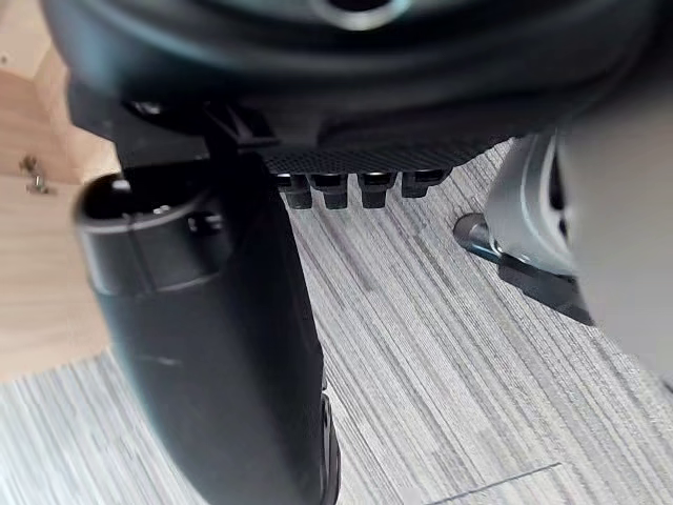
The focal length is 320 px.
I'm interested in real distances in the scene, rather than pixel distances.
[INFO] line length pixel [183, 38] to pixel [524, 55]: 2 inches
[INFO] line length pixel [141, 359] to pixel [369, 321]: 24 inches
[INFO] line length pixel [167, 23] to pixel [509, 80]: 2 inches
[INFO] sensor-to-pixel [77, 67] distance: 2 inches
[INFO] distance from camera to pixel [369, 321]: 26 inches
